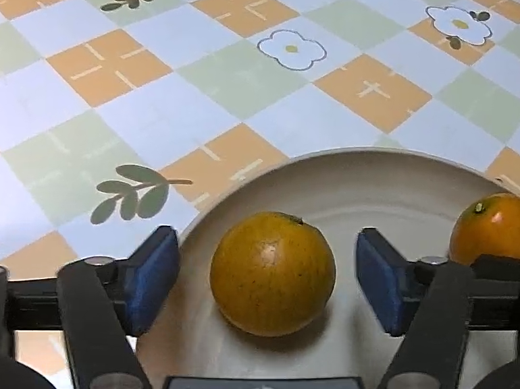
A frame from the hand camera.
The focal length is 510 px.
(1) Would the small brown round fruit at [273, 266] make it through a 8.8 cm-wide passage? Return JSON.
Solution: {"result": true}
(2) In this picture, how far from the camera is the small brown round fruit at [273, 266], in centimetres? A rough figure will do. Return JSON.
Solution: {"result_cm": 16}
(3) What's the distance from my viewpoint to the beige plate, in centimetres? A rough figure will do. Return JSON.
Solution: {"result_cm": 22}
